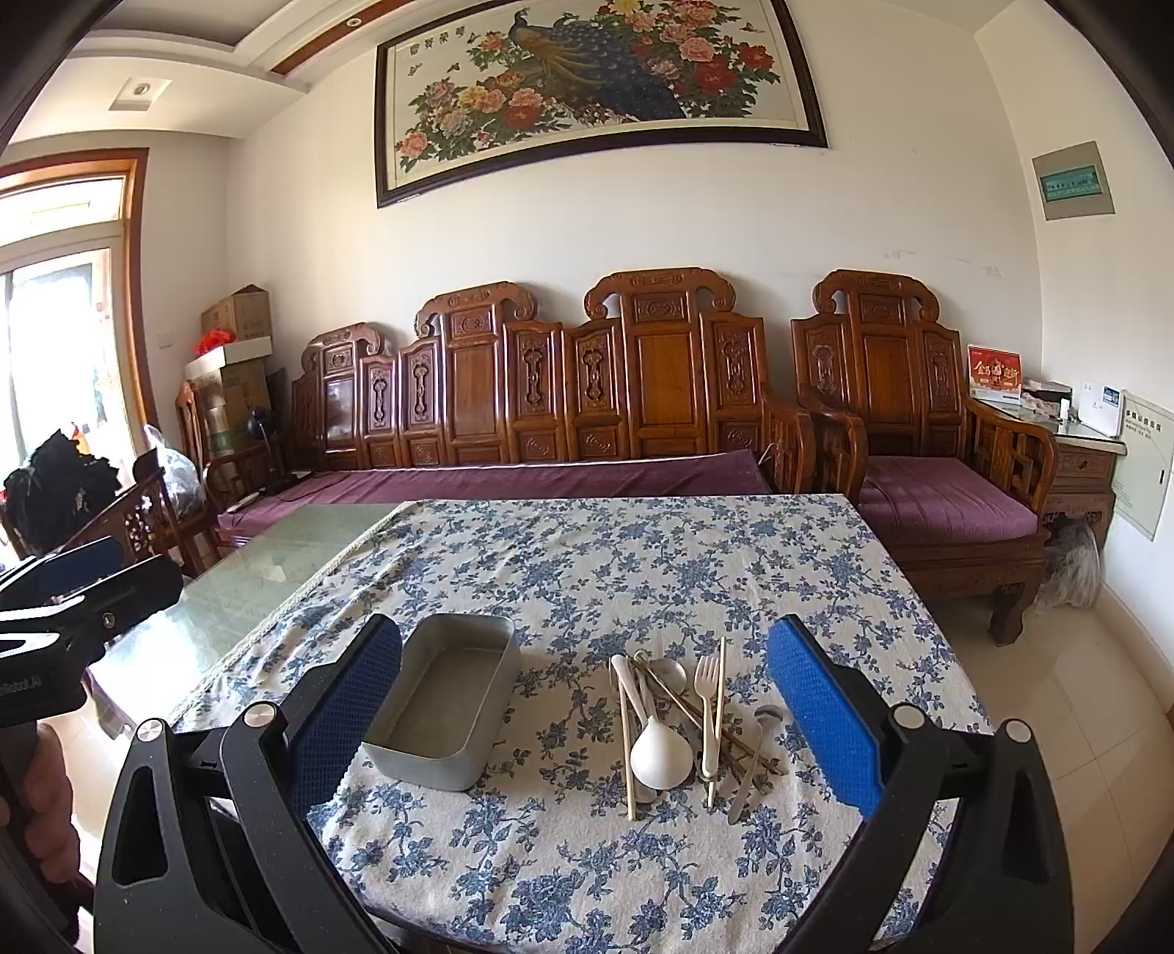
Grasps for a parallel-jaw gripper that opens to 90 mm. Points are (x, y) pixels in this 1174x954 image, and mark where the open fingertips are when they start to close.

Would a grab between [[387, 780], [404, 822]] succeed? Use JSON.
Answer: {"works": false, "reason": "misses"}

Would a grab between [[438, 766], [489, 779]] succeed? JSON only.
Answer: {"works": false, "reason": "slips"}

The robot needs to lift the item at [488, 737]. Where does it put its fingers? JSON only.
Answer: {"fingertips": [[469, 720], [505, 749]]}

